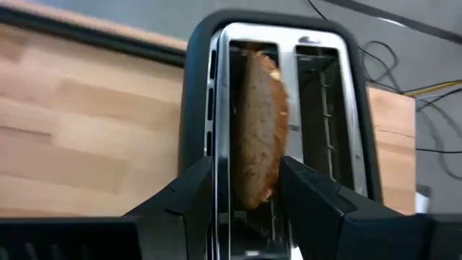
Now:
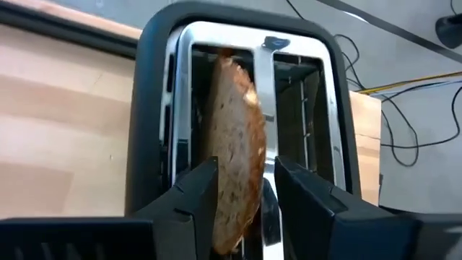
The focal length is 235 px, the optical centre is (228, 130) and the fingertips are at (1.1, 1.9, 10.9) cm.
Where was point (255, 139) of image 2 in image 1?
[280, 109]
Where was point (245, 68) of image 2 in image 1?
[272, 58]
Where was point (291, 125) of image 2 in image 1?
[314, 110]
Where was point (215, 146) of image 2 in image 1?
[248, 121]
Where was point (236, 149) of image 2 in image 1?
[265, 117]
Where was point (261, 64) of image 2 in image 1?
[285, 56]
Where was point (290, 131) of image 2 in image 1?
[312, 116]
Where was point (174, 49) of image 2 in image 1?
[215, 45]
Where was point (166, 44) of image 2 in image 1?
[210, 41]
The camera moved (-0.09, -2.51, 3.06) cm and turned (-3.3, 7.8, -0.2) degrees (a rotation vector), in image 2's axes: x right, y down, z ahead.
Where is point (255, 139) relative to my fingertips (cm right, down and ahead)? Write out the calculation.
Same point in image 1: (280, 109)
Lens distortion: small
Corrected for the turn = (280, 109) rotated by (3.3, -7.8, 0.2) degrees = (248, 96)
Parallax in y = 96 - 139 = -43 px
Pixels from centre = 96 - 130 = -34 px
Depth = (focal length * move down - pixels from centre * move ahead) / parallax = (235 * (-2.51) - (-34) * 3.06) / (-43) = (-589.85 - (-104.04)) / (-43) = -485.81 / (-43) = 11.3 cm
Right of the camera = (x - centre x) * depth / focal length = (255 - 228) * 11.3 / 235 = 1.3 cm
Down from the camera = (y - centre y) * depth / focal length = (139 - 130) * 11.3 / 235 = 0.4 cm
Offset = (right, down, depth) - fingertips = (1.3, 0.4, 11.3) - (1.1, 1.9, 10.9) = (0.2, -1.5, 0.4) cm
Between the fingers? maybe
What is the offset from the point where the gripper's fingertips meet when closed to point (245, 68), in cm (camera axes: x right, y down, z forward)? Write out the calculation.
Same point in image 1: (272, 58)
Lens distortion: small
Corrected for the turn = (272, 58) rotated by (3.3, -7.8, 0.2) degrees = (240, 44)
Parallax in y = 44 - 68 = -24 px
Pixels from centre = 44 - 130 = -86 px
Depth = (focal length * move down - pixels from centre * move ahead) / parallax = (235 * (-2.51) - (-86) * 3.06) / (-24) = (-589.85 - (-263.16)) / (-24) = -326.69 / (-24) = 13.6 cm
Right of the camera = (x - centre x) * depth / focal length = (245 - 228) * 13.6 / 235 = 1.0 cm
Down from the camera = (y - centre y) * depth / focal length = (68 - 130) * 13.6 / 235 = -3.6 cm
Offset = (right, down, depth) - fingertips = (1.0, -3.6, 13.6) - (1.1, 1.9, 10.9) = (-0.1, -5.5, 2.7) cm
Between the fingers? no
